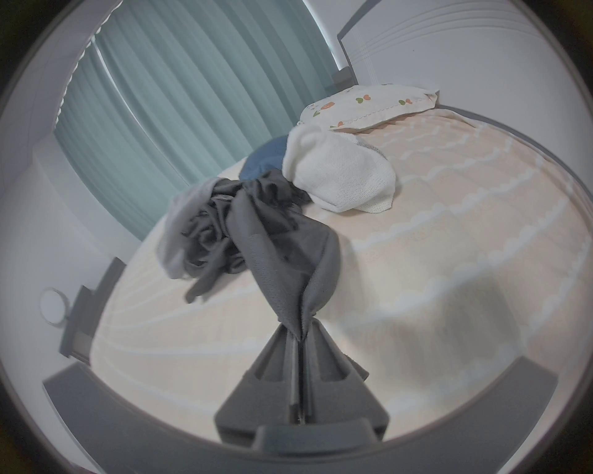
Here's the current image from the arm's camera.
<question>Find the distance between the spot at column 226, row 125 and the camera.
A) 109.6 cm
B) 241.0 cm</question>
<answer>A</answer>
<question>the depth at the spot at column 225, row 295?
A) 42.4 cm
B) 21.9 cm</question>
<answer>B</answer>
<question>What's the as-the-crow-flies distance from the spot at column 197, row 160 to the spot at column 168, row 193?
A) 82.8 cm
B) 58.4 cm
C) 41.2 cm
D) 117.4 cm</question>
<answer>B</answer>
